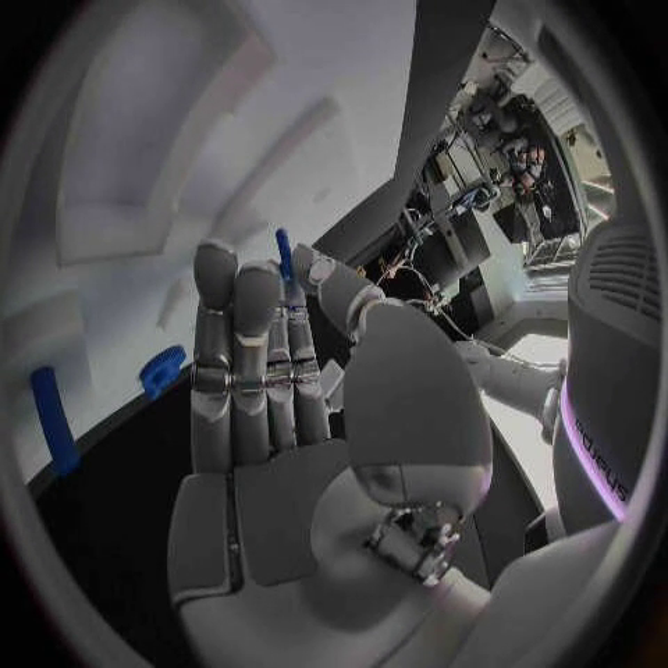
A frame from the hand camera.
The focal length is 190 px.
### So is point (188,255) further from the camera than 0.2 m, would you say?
no

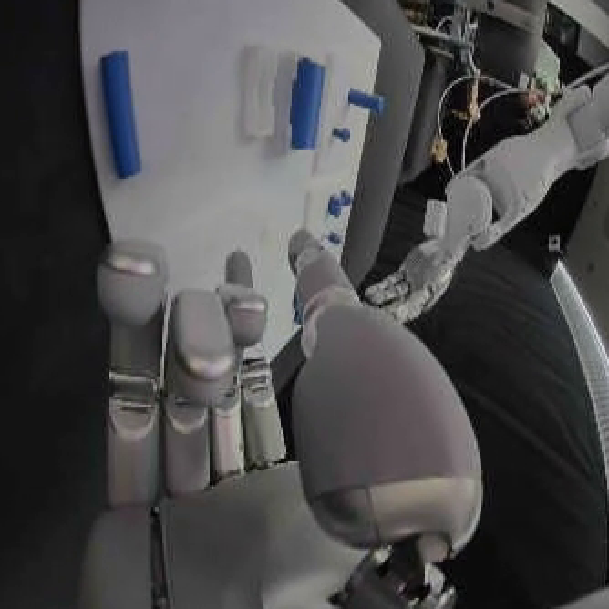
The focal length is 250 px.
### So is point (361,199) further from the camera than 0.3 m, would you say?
yes

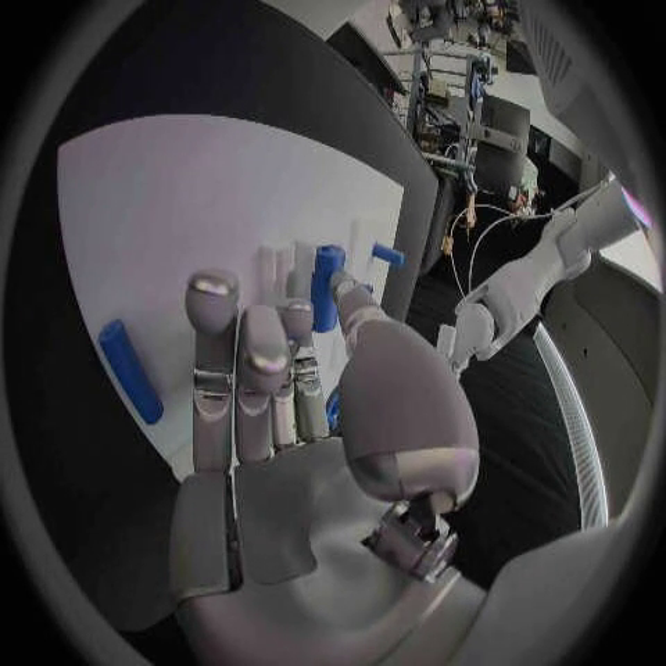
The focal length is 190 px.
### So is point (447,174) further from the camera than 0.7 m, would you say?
yes

